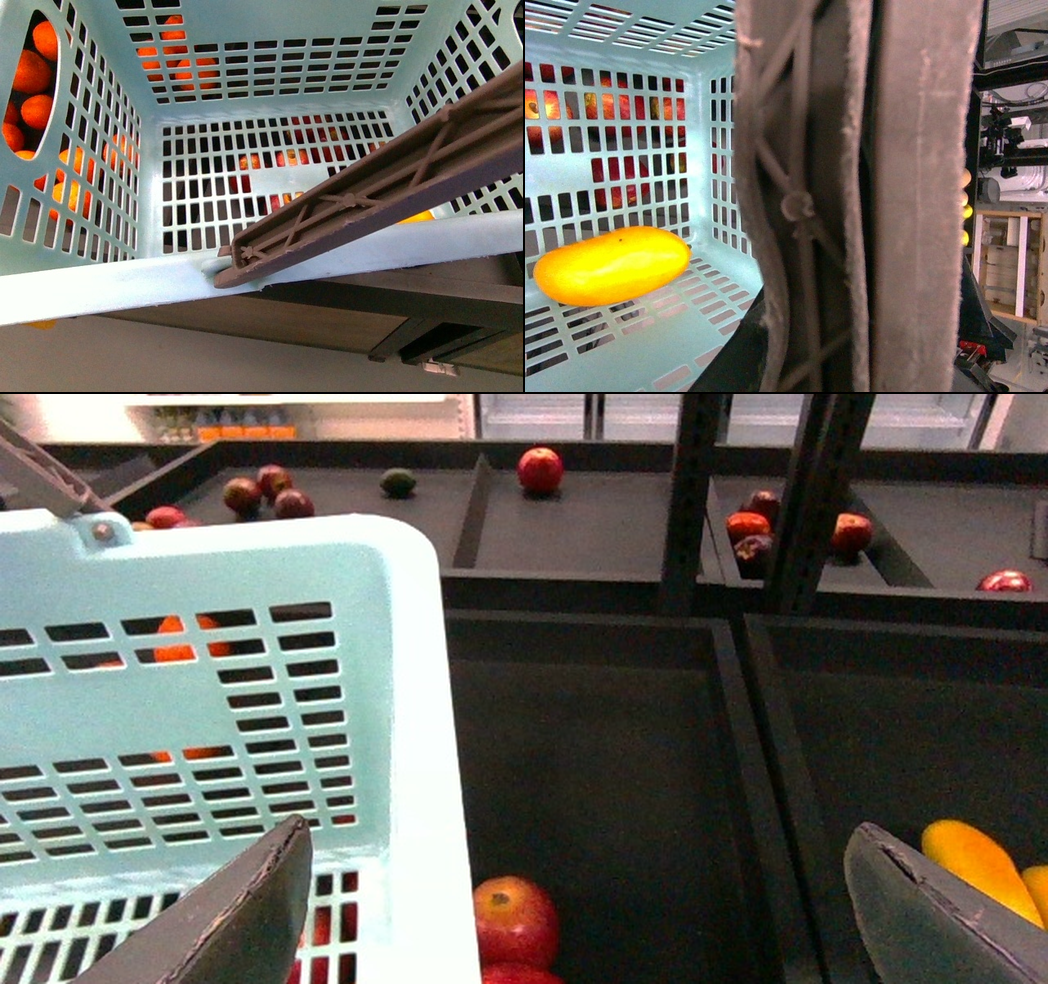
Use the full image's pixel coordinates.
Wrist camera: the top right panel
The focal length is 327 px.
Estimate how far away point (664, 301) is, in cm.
28.0
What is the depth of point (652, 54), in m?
0.277
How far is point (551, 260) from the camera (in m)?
0.244
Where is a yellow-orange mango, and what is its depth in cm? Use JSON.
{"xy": [611, 266], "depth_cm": 25.1}
